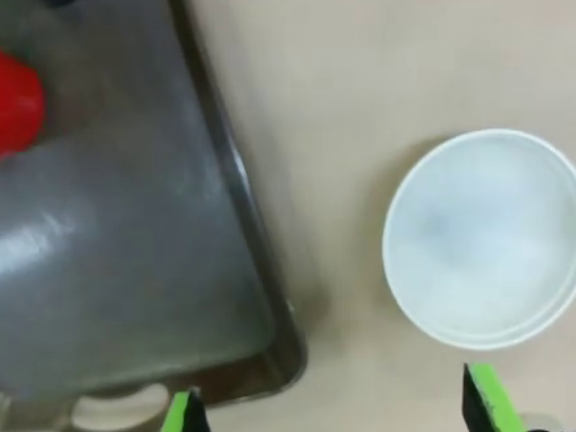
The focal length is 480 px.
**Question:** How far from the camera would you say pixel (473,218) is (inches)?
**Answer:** I'd say 10.4 inches.

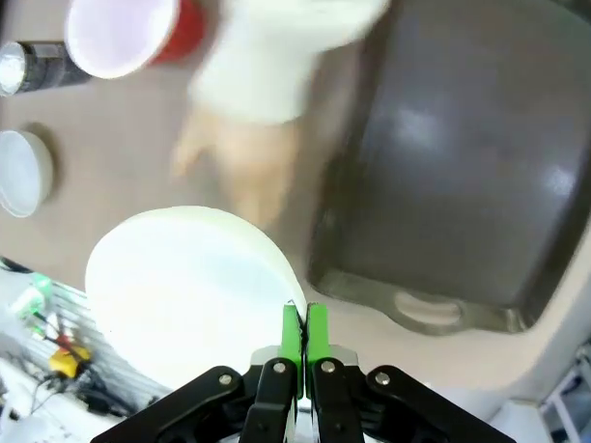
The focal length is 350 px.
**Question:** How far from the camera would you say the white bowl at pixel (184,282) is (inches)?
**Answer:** I'd say 6.3 inches.

